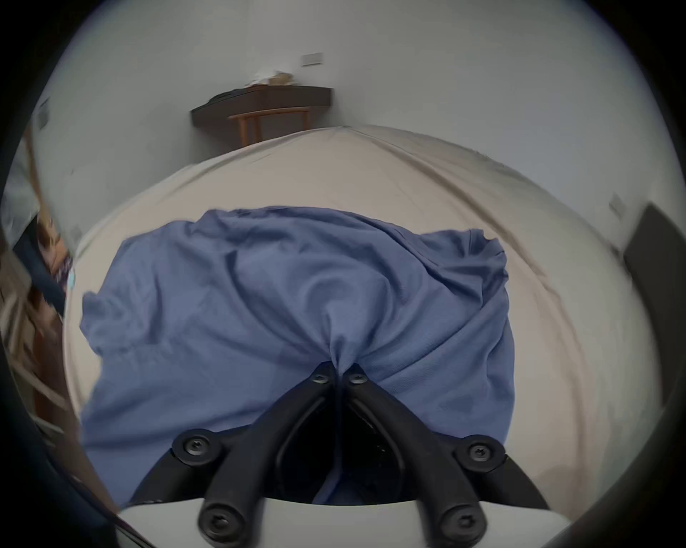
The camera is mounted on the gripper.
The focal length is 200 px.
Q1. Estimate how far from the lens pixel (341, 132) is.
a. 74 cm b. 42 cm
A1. a.

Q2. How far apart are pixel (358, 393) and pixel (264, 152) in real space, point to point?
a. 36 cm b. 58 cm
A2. b.

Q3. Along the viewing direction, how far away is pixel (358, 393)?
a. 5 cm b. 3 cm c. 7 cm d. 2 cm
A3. c.

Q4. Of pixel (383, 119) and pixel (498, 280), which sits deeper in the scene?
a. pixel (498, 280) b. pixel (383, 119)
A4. b.

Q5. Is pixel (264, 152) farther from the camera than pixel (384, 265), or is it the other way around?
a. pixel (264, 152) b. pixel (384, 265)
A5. a.

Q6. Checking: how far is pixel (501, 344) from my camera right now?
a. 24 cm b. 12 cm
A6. b.

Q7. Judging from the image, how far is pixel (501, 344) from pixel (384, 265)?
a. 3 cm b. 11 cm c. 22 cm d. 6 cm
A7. b.

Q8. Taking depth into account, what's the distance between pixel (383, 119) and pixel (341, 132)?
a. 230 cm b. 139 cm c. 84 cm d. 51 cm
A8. d.

